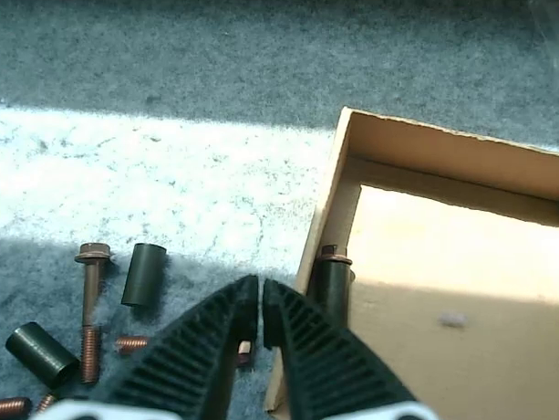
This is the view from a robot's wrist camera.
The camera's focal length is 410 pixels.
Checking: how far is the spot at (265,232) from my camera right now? Roughly 246 millimetres.
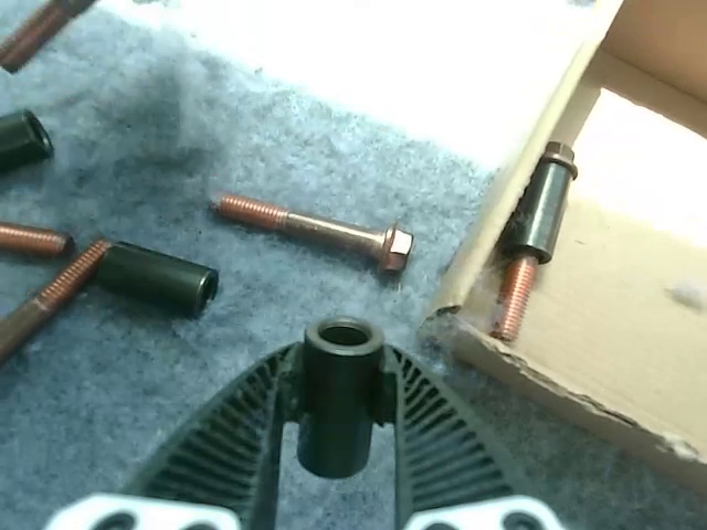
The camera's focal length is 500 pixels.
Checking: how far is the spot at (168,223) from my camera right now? Roughly 183 millimetres.
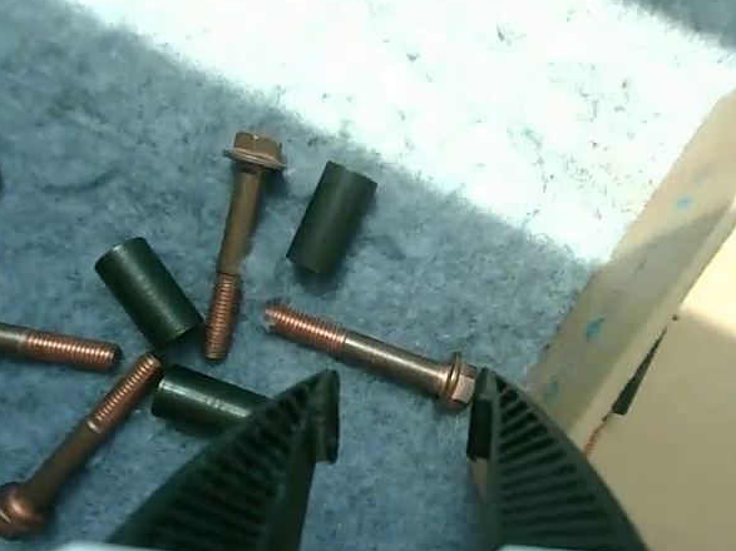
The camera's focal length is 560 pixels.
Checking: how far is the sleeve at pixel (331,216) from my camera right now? Roughly 177 millimetres.
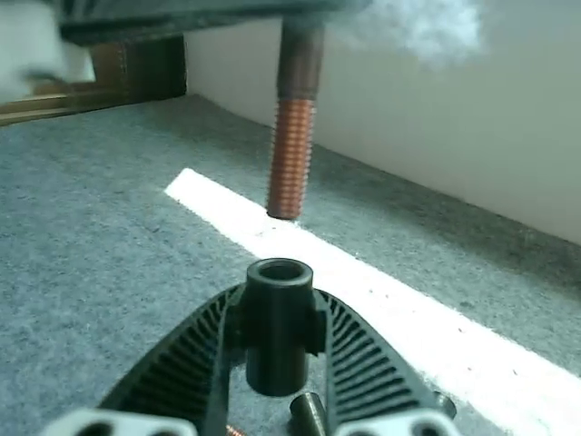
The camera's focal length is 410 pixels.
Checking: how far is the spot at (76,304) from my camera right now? Roughly 292 millimetres.
